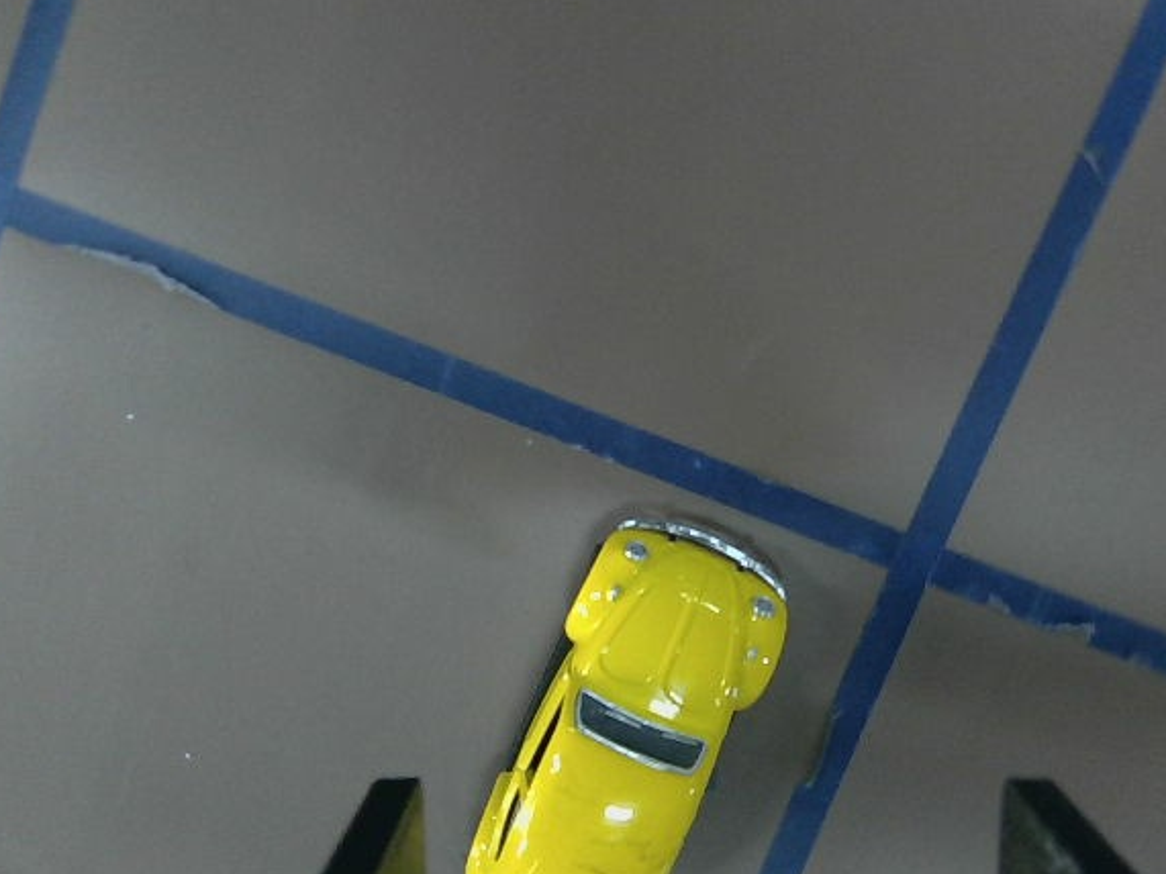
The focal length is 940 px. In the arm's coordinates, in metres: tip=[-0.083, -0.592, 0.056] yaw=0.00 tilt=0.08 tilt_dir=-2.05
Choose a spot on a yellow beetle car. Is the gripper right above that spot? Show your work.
Yellow beetle car: pixel (674, 625)
Spot straight below the gripper: (699, 711)
Offset right in the picture ≈ -0.005 m
Offset up in the picture ≈ 0.017 m
Picture right, in the arm's axes = (cos(yaw), sin(yaw)) = (cos(0.00), sin(0.00)) = (1.000, 0.000)
Picture up, in the arm's axes = (-sin(yaw), cos(yaw)) = (0.000, 1.000)
Move = offset right × picture right + offset up × picture up = -0.005 × (1.000, 0.000) + 0.017 × (0.000, 1.000) = (-0.005, 0.017) m
Goal = tip + move = (-0.083, -0.592) + (-0.005, 0.017) = (-0.088, -0.575) m
Distance to move = √((-0.005)² + 0.017²) = 0.018 m
Lined up (within 0.02 m)? 0.018 < 0.02, so yes
